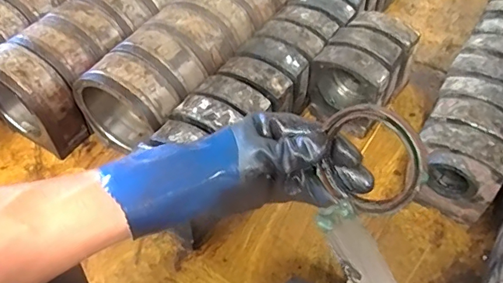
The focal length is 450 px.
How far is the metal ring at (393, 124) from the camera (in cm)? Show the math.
Edges: (317, 168), (427, 168)
True size ≈ 8.6 cm
Apparent size = 427 - 317 = 110 px
Distance = focal length × true size / apparent size = 450 × 8.6 / 110 = 35.2 cm
